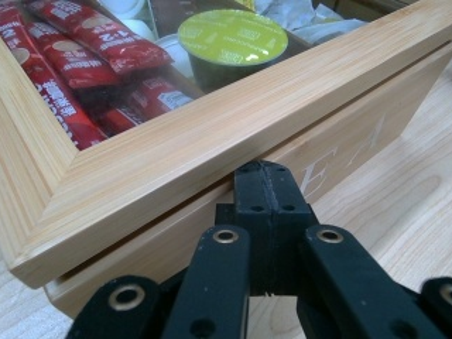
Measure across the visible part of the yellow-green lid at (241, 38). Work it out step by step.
Physical span ≈ 5.1 cm
Endpoints: (180, 38), (286, 38)
Apparent span = 286 - 180 = 106 px
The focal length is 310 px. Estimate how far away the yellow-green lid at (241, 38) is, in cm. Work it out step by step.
Depth = focal length * physical span / apparent span = 310 * 5.1 / 106 = 14.9 cm
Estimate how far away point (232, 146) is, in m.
0.081
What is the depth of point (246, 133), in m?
0.084
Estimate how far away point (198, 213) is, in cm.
8.9
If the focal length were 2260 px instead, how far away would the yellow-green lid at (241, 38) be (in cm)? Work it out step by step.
Depth = focal length * physical span / apparent span = 2260 * 5.1 / 106 = 108.7 cm
